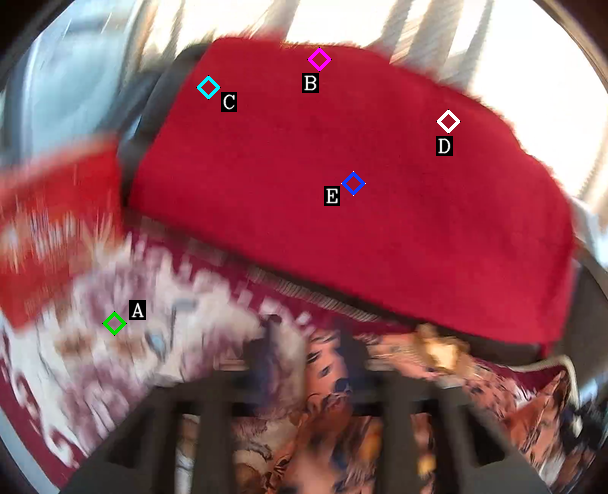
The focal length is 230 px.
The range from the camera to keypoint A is 226 mm.
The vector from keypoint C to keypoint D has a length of 544 mm.
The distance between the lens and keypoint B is 381 mm.
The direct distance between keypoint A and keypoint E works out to 444 mm.
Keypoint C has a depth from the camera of 395 mm.
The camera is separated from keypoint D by 371 mm.
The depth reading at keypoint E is 401 mm.
